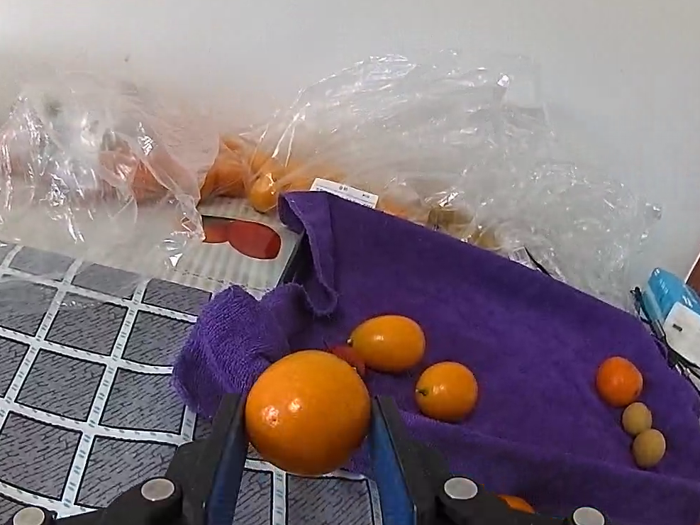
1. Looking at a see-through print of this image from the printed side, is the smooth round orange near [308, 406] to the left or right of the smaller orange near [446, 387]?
left
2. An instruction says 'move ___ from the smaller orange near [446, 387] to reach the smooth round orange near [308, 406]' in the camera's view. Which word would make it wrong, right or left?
right
